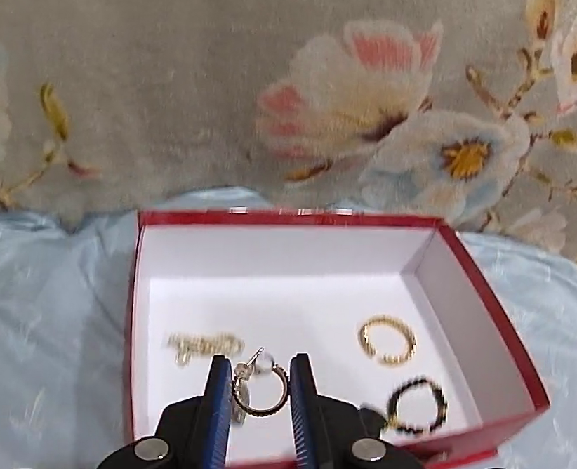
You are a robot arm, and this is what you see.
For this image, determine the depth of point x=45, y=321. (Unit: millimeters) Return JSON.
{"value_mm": 364}
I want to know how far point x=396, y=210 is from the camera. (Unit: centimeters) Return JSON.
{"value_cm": 56.0}
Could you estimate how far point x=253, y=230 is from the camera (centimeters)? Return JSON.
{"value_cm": 42.7}
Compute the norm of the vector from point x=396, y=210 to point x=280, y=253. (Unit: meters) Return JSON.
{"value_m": 0.193}
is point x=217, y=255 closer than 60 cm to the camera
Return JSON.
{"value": true}
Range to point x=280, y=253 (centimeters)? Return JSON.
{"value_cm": 45.3}
